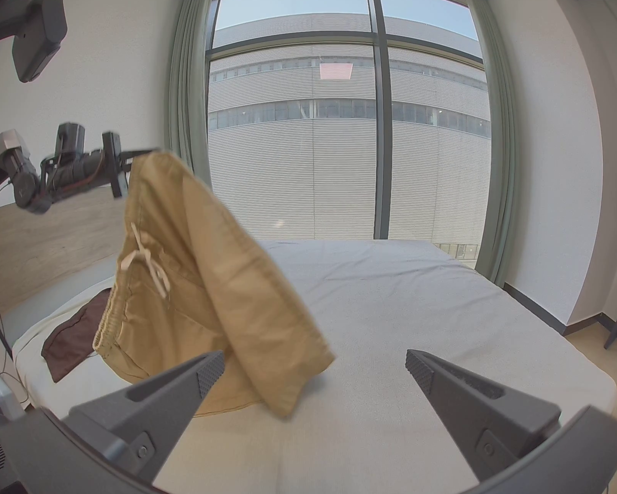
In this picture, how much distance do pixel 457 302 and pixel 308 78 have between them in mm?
1743

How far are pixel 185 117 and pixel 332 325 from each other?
1.71 m

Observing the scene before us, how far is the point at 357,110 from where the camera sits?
133.2cm

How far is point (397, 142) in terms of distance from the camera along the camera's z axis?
1270 mm

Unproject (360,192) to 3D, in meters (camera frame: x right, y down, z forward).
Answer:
(0.405, -0.426, 1.497)

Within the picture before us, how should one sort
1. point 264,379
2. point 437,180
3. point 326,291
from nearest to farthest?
point 264,379 → point 326,291 → point 437,180

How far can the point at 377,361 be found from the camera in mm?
386

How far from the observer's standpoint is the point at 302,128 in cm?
138.7

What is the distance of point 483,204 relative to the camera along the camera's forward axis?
4.237 feet

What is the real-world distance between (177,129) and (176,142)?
0.353 feet

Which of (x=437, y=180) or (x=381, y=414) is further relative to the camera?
(x=437, y=180)

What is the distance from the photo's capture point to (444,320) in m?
0.49

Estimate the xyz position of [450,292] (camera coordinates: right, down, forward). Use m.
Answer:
(0.544, 0.173, 0.643)

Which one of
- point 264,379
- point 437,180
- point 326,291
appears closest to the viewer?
point 264,379

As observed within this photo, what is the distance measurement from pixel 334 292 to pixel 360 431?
0.48 meters

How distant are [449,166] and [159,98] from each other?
2332 mm

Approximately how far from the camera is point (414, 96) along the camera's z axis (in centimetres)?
116.7

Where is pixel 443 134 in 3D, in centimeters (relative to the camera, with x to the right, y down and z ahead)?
(102.3, -87.0, 121.1)

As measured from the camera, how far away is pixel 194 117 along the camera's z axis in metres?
1.21

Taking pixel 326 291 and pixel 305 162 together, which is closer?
pixel 326 291

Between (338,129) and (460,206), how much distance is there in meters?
1.14

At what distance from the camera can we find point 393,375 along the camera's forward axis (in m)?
0.34

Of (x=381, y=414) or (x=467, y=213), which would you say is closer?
(x=381, y=414)
